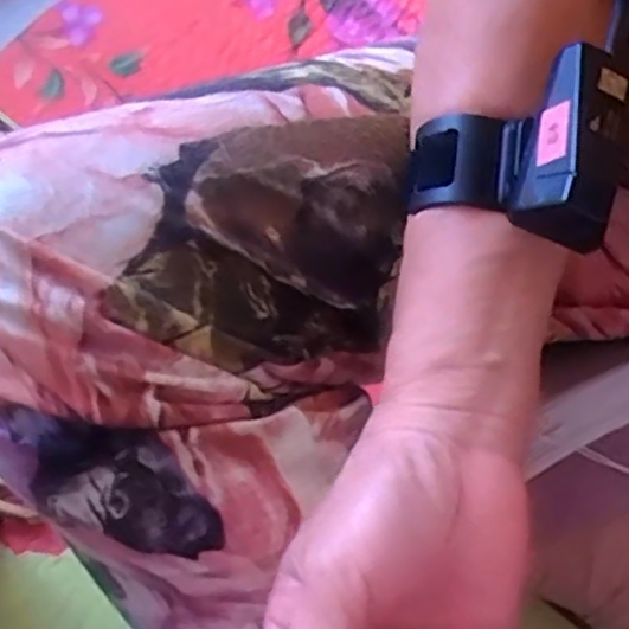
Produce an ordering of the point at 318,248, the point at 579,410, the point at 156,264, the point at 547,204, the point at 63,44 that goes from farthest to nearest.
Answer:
the point at 63,44 → the point at 579,410 → the point at 318,248 → the point at 156,264 → the point at 547,204

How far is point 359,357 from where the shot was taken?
13.55 inches

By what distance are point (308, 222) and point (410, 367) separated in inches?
2.76

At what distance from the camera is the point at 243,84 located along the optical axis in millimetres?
334

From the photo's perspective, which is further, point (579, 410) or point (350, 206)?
point (579, 410)

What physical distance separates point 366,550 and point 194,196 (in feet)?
0.446

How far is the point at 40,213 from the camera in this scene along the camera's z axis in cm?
28.2

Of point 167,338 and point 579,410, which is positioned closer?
point 167,338

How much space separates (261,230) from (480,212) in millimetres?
82

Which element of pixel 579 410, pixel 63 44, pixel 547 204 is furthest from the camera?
pixel 63 44

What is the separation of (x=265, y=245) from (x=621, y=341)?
0.631 ft

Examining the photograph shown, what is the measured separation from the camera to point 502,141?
11.75 inches

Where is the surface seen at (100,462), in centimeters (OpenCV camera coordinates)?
(-7.4, 5.1, 29.9)

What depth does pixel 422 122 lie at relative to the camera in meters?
0.319

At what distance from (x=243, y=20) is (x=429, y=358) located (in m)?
0.356

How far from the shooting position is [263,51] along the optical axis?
21.61 inches

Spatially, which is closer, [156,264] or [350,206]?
[156,264]

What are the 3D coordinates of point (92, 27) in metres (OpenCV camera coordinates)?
(-0.150, -0.196, 0.566)

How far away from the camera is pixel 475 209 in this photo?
298mm

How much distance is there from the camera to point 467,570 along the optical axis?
0.275 metres

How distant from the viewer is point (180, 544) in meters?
0.307

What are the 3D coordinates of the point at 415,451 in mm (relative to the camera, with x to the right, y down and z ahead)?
(34, 46, 274)

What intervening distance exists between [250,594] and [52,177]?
0.165m
